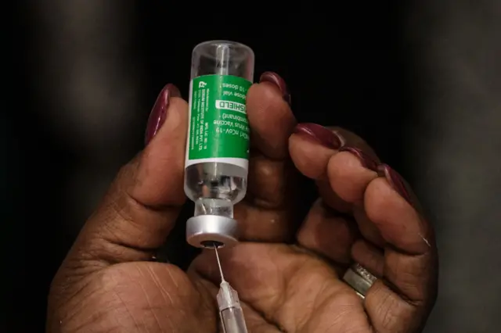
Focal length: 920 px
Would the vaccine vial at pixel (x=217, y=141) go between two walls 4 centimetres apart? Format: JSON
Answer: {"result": true}
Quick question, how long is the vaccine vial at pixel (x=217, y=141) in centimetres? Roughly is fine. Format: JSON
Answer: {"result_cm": 5}
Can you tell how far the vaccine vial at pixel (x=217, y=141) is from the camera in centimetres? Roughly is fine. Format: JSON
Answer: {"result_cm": 23}
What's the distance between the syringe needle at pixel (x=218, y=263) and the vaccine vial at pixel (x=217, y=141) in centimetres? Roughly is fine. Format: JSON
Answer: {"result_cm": 4}
